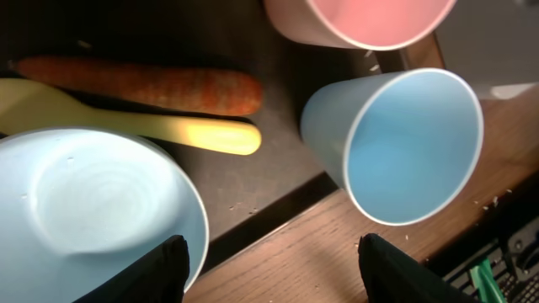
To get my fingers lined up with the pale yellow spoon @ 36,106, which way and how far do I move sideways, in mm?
Left 128 millimeters
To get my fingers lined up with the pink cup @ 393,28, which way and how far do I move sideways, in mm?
Right 53 millimeters
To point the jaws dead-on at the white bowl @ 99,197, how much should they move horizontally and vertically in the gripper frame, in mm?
Left 111 millimeters and down 32 millimeters
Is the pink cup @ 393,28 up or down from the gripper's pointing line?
Up
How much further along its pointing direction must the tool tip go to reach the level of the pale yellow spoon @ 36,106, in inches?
2.9 inches
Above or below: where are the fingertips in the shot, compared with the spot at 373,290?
Above
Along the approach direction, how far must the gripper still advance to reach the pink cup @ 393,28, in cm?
5.8 centimeters
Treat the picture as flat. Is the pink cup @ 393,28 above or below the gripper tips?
Above
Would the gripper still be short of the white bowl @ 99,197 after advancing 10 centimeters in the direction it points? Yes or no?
No
